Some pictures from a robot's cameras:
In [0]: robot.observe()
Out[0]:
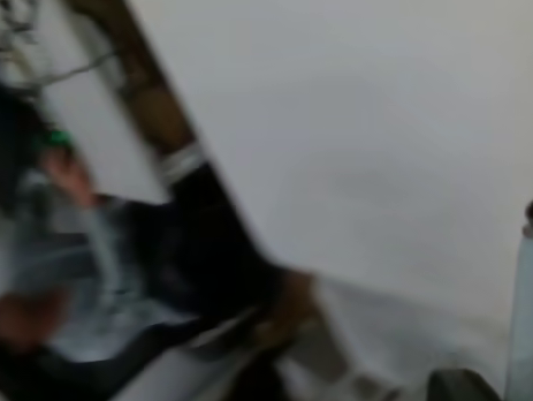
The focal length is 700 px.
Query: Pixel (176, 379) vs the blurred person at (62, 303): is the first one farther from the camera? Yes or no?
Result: Yes.
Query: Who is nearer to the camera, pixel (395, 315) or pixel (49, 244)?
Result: Pixel (395, 315) is closest.
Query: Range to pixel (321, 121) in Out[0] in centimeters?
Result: The camera is 63 centimetres from pixel (321, 121) in Out[0].
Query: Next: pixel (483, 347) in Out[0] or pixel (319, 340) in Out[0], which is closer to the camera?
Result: Pixel (483, 347) in Out[0], by the look of it.
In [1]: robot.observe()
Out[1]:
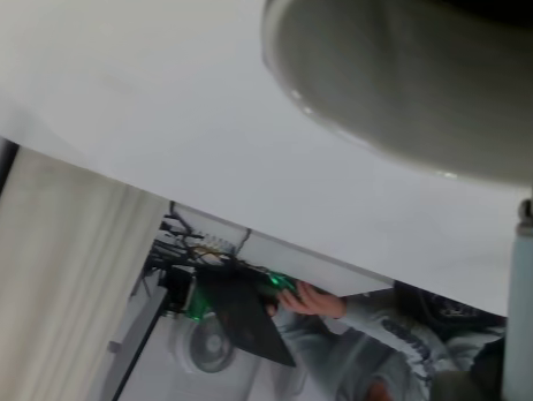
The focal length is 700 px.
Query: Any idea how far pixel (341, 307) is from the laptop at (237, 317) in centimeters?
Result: 33 centimetres
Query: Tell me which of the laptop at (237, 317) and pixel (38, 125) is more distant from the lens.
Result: That's the laptop at (237, 317).
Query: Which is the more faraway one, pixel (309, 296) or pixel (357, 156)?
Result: My answer is pixel (309, 296).
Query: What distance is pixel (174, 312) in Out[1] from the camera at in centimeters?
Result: Close to 214 centimetres.
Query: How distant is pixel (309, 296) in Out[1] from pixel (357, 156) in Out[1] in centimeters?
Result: Best guess: 115 centimetres.
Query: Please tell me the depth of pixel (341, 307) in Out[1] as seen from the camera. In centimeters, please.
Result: About 161 centimetres.
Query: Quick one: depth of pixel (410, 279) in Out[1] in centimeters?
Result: That's 75 centimetres.
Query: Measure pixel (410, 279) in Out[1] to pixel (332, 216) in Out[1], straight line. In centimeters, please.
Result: 19 centimetres or so.
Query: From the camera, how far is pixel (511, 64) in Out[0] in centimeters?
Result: It's about 44 centimetres away.
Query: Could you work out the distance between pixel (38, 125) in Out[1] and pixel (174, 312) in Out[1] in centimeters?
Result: Estimated: 157 centimetres.
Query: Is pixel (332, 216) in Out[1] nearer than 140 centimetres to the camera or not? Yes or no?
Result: Yes.
